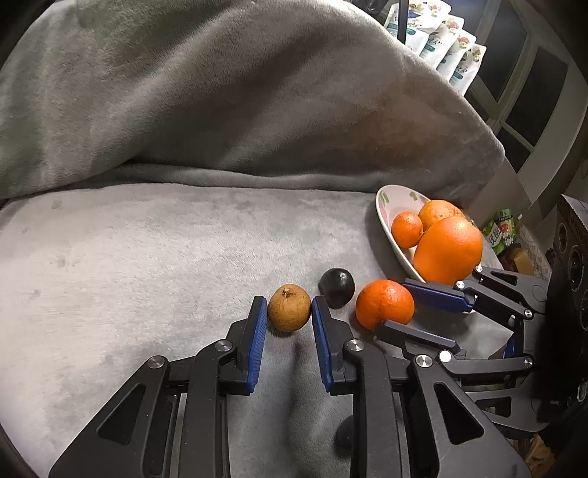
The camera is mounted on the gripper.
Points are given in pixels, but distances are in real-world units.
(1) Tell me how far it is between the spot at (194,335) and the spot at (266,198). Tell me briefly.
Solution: That's roughly 13.7 centimetres.
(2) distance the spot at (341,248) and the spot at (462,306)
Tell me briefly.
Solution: Just about 11.4 centimetres.
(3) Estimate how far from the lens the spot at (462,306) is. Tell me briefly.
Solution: Depth: 12.2 centimetres.
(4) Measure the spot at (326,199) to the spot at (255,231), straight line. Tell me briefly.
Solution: Just about 9.6 centimetres.
